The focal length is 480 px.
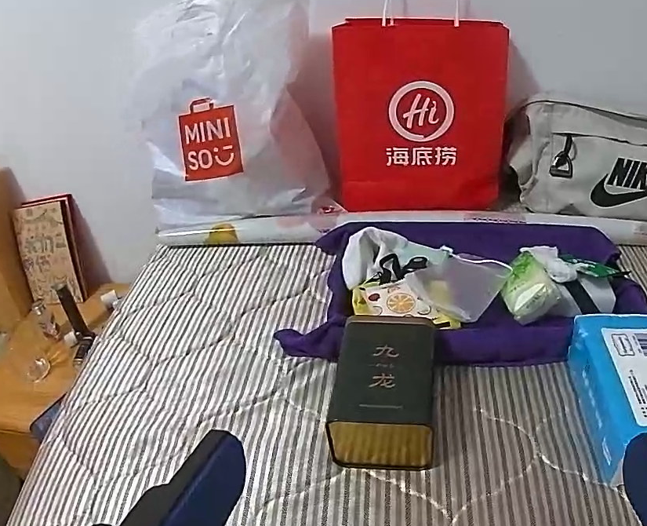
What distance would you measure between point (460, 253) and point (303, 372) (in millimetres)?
258

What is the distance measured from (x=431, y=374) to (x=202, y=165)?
0.412 m

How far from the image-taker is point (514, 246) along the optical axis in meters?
0.577

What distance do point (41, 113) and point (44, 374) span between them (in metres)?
0.465

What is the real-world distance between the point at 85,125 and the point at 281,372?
0.622 meters

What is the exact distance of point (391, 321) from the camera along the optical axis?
416 millimetres

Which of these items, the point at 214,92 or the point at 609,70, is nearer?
the point at 214,92

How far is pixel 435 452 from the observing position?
36.6 centimetres

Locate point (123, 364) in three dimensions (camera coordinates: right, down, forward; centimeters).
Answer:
(-22.7, 10.5, 49.8)

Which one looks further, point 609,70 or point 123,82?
point 123,82

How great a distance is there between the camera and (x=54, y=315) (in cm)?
81.0

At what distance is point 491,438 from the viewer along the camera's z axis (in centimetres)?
37.0

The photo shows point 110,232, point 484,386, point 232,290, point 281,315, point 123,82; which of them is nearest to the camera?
point 484,386

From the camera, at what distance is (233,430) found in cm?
41.3

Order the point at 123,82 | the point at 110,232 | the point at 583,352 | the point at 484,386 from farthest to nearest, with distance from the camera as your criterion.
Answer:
the point at 110,232 → the point at 123,82 → the point at 484,386 → the point at 583,352

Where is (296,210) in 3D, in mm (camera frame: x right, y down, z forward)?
(-39, -72, 658)

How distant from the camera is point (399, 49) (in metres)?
0.567

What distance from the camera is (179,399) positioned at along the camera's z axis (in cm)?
44.9

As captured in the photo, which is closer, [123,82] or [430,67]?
[430,67]

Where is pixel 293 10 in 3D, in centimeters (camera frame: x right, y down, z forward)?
(-5.3, -32.2, 56.2)

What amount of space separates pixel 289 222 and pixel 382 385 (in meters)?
0.332

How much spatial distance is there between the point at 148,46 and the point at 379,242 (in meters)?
0.419

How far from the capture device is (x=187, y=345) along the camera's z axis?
512 mm
